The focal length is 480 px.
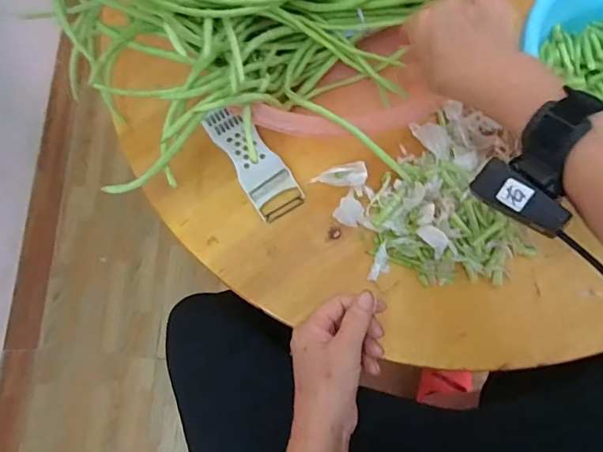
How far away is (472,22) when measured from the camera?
0.398 m

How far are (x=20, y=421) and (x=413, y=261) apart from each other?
0.835m

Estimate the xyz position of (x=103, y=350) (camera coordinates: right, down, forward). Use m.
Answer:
(-0.410, 0.257, 0.976)

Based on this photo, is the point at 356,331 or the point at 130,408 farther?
the point at 130,408

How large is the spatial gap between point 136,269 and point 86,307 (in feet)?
0.428

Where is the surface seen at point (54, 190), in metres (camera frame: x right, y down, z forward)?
(-0.534, -0.076, 1.016)

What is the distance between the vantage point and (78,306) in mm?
1004

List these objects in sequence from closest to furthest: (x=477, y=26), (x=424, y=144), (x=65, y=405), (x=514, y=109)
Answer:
(x=514, y=109) → (x=477, y=26) → (x=424, y=144) → (x=65, y=405)

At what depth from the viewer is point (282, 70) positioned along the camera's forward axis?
51.8 centimetres

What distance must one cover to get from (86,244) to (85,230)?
0.033m

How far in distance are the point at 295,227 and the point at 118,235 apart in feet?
2.099

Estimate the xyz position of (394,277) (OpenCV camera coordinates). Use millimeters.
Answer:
(101, 56, 523)

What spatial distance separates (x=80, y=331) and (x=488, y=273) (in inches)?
32.65

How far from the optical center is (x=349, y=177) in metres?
0.546

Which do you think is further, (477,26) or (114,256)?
(114,256)

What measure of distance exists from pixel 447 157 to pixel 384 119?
0.283ft

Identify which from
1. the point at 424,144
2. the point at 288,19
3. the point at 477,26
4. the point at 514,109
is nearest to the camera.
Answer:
the point at 514,109

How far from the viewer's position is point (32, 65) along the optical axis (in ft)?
3.140

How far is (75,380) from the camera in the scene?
957 mm

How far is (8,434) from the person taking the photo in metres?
0.879

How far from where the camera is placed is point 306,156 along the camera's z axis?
0.561 meters

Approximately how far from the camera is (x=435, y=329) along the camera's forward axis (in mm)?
515

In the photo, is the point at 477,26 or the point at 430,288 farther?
the point at 430,288
